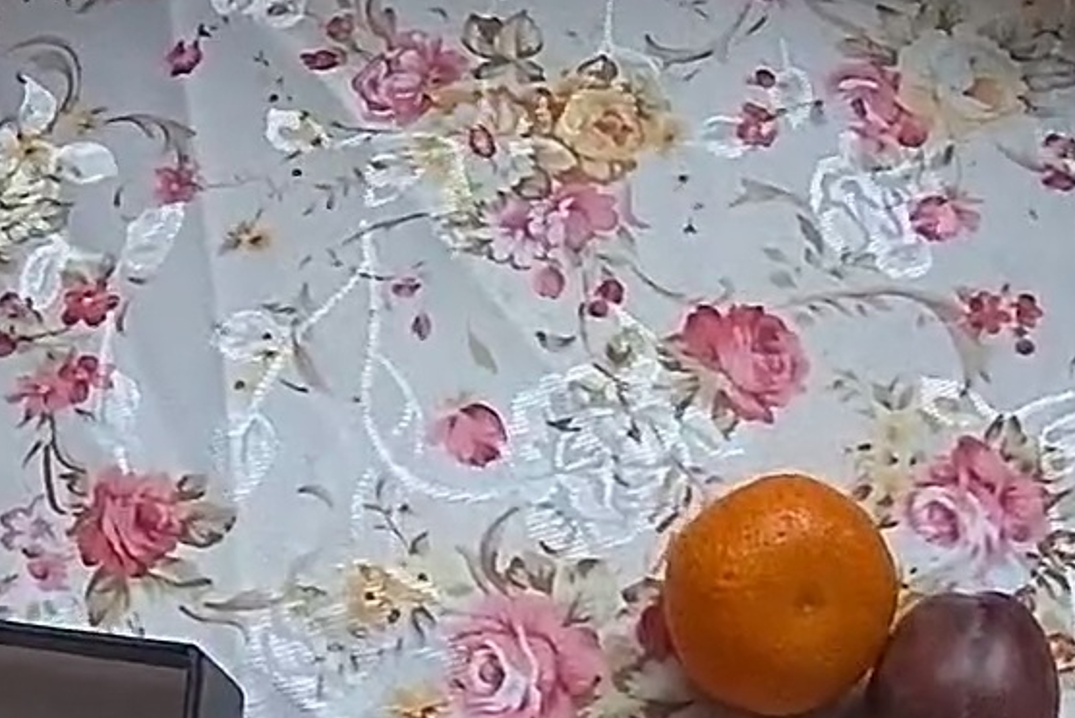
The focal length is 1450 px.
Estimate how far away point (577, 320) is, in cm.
28.1
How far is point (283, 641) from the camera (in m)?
0.260
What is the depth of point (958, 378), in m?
0.276
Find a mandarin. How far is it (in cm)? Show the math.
Pixel: (780, 571)
Edge pixels: (674, 650), (885, 544)
Apparent size = √((885 − 674)² + (650 − 544)²) = 236 px
Physical size ≈ 3.9 cm
Depth = focal length × physical size ÷ apparent size = 1450 × 3.9 ÷ 236 = 24.0 cm
